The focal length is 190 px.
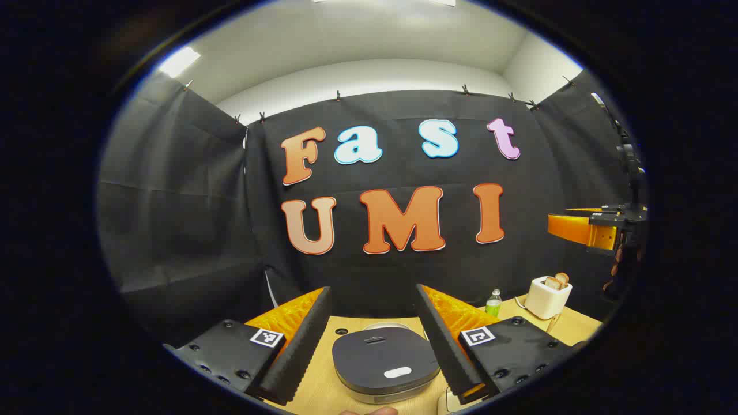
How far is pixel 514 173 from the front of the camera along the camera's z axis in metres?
0.690

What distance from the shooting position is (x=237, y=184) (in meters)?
0.880

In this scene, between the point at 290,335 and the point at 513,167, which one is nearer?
the point at 290,335

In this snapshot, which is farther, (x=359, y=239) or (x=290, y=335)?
(x=359, y=239)

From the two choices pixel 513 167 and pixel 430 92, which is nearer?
pixel 513 167

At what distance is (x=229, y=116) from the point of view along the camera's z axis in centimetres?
79.9

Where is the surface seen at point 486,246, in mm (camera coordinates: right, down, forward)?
(538, 187, 701)

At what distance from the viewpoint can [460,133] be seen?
2.498 feet

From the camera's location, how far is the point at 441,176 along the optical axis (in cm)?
76.6

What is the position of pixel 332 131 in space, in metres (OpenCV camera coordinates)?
(-0.192, -0.481, 0.890)

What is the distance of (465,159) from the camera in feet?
2.460

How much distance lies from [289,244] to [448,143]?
1.027 m

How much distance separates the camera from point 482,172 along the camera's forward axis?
0.731 metres

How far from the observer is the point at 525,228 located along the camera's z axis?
0.655 m

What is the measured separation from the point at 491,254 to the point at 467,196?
0.331m

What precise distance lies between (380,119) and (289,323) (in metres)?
0.982

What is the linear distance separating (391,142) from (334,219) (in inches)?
19.74

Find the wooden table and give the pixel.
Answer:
[323,397]
